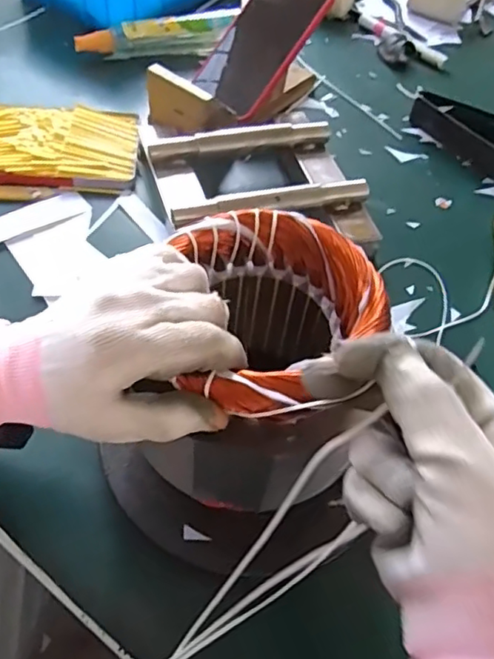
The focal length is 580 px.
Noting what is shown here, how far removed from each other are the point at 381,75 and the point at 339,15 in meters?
0.140

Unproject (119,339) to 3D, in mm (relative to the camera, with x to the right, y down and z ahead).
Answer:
(-55, 5, 246)

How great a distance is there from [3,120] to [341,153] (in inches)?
13.59

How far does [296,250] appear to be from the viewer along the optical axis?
341mm

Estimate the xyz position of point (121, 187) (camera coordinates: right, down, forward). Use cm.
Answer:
(-12.0, -13.4, 55.1)

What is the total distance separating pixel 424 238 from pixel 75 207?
32.5 centimetres

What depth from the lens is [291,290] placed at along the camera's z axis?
34.8 centimetres

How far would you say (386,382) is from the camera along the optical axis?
224 millimetres

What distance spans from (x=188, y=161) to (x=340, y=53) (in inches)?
13.22

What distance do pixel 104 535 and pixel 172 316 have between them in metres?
0.183

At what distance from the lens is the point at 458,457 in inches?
7.57

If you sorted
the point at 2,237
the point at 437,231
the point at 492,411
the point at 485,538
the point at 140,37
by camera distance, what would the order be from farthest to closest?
the point at 140,37 > the point at 437,231 > the point at 2,237 > the point at 492,411 > the point at 485,538

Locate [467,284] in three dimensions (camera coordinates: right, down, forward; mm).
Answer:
(192, -38, 516)

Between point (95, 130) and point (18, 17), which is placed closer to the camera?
point (95, 130)

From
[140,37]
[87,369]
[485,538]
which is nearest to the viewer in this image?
[485,538]

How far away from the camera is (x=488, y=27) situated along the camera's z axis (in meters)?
0.828

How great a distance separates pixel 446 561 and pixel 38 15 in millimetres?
787

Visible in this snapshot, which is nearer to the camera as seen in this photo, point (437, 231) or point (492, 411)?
point (492, 411)

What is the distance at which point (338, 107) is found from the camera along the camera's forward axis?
2.220 ft

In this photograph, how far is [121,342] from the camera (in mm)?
246

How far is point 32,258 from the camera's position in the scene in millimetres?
493

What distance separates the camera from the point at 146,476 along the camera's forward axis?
0.362 metres

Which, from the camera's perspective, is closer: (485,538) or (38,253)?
(485,538)
